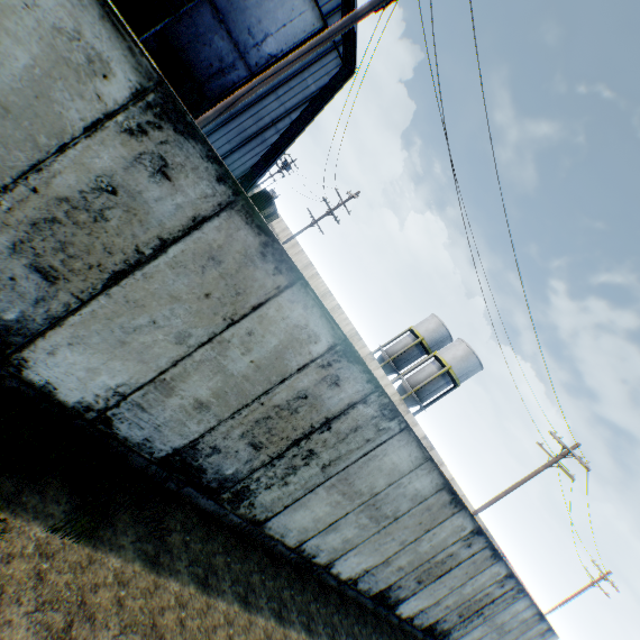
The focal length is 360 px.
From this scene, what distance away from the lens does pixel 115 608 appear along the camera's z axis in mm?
4278

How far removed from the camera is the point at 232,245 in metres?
4.23

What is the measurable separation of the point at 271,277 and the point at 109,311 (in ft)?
6.18

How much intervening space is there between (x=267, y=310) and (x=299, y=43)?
1898 centimetres

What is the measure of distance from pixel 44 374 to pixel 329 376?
11.8 feet

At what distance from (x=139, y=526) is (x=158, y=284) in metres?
3.43

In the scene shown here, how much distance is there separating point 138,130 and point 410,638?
14.9 m

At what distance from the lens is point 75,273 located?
3.97 metres

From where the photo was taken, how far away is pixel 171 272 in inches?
166

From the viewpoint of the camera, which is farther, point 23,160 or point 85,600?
point 85,600

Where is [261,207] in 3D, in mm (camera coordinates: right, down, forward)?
(-10181, -19703, 62145)

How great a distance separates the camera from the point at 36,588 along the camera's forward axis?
3739 mm

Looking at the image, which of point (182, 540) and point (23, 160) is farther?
point (182, 540)

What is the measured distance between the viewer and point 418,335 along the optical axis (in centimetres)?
4219

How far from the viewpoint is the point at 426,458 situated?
7235 millimetres

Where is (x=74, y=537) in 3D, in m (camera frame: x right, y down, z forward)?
(-2.71, 2.39, 4.21)

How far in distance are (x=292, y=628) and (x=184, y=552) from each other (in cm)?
285

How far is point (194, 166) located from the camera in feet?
12.2

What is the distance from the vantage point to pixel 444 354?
125ft

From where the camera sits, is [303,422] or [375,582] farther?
[375,582]

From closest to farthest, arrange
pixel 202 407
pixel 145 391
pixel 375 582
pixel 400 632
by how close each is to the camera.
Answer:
pixel 145 391, pixel 202 407, pixel 375 582, pixel 400 632

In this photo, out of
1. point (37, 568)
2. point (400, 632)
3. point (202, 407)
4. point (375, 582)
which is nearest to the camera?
point (37, 568)

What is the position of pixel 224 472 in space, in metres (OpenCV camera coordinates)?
(-1.54, 2.44, 5.97)
